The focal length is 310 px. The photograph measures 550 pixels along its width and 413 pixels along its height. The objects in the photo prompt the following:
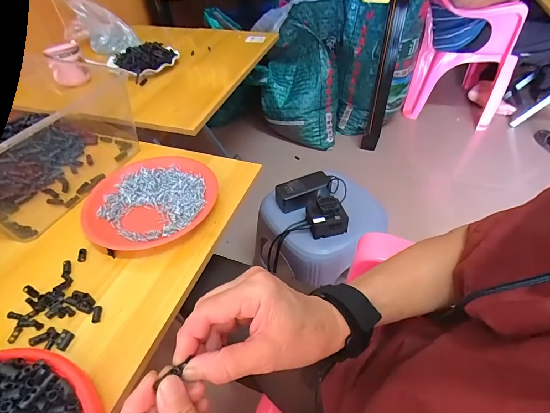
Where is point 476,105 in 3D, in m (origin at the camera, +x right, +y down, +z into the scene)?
(1.030, -0.516, 1.598)

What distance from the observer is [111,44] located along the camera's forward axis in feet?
3.084

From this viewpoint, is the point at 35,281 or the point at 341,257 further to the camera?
the point at 341,257

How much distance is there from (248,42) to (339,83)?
1.610 ft

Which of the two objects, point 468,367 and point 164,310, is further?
point 164,310

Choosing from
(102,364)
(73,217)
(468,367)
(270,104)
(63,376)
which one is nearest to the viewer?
(468,367)

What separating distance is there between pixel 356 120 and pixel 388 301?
129.9 centimetres

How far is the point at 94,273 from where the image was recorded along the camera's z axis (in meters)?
0.415

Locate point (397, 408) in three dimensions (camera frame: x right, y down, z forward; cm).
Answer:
(10.2, 16.9, 26.1)

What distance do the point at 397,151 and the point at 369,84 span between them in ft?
1.081

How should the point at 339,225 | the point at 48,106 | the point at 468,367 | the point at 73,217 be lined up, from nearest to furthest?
1. the point at 468,367
2. the point at 73,217
3. the point at 339,225
4. the point at 48,106

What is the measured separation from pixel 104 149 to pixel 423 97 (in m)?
1.449

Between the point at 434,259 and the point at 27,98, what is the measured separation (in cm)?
92.3

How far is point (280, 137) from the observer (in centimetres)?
147.3

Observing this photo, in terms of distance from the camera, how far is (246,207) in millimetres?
1087

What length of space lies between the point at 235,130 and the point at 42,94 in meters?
0.822

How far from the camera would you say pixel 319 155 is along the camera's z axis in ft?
4.658

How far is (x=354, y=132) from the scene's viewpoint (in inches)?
58.89

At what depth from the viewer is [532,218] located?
0.849ft

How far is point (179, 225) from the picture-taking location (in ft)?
1.442

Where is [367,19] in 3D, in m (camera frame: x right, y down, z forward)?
(0.351, -0.708, 1.183)

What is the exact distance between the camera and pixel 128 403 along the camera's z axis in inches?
7.71
